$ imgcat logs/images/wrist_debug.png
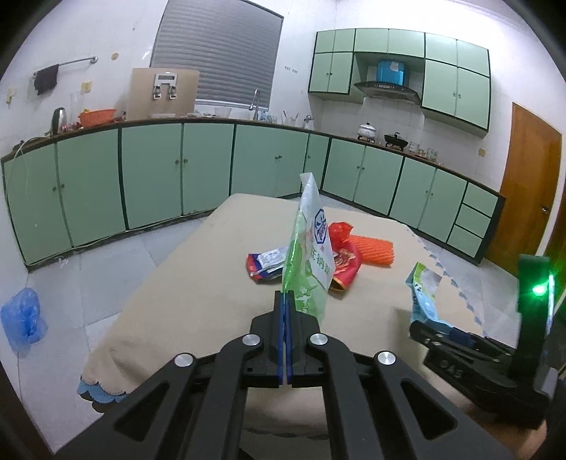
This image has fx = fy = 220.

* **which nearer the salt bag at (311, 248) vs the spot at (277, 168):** The salt bag at (311, 248).
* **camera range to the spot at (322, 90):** 230.9 centimeters.
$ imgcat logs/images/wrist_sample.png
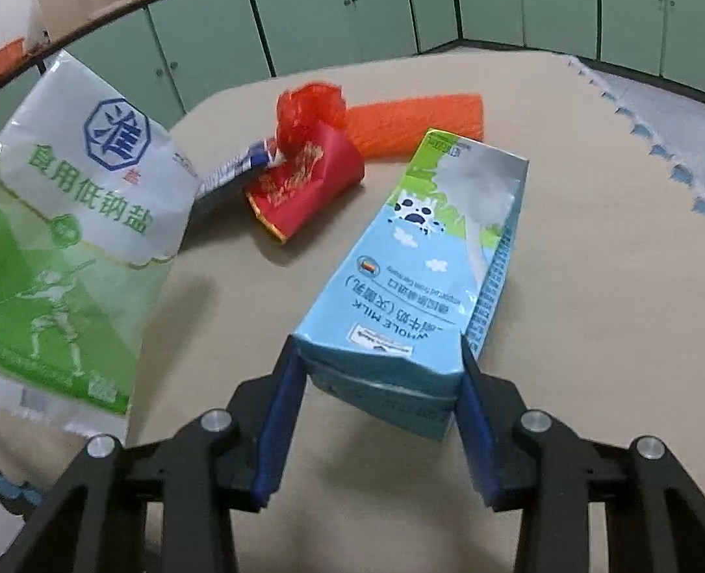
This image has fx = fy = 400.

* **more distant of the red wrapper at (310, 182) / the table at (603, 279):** The red wrapper.
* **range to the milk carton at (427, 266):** 12.9 centimeters.
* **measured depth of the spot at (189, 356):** 20.4 centimeters.
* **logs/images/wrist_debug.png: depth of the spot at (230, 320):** 24.0 centimeters.
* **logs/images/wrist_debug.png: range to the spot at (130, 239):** 119.8 centimeters.
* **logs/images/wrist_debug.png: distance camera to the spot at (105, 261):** 95.5 centimeters.
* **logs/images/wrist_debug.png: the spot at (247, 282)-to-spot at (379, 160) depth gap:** 175.5 centimeters.
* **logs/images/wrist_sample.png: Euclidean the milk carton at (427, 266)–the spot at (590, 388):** 9.3 centimeters.
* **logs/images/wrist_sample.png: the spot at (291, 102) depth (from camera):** 26.7 centimeters.
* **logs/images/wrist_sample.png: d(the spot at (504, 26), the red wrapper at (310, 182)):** 232.9 centimeters.
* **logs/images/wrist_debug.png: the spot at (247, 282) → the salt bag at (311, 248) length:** 15.2 centimeters.
